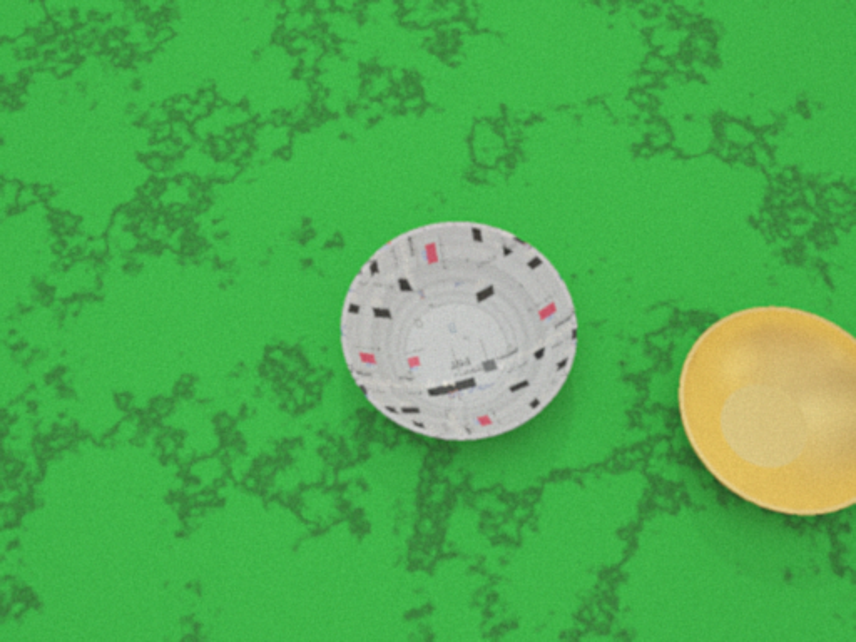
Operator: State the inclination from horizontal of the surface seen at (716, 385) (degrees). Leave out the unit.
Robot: 40
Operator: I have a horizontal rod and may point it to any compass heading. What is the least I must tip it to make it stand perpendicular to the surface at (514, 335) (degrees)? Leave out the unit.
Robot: 45
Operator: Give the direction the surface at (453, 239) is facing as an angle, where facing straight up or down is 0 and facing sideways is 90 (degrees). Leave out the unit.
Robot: 51
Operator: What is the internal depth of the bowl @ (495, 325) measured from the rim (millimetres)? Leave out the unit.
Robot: 30
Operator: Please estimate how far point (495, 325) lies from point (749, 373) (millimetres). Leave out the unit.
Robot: 120
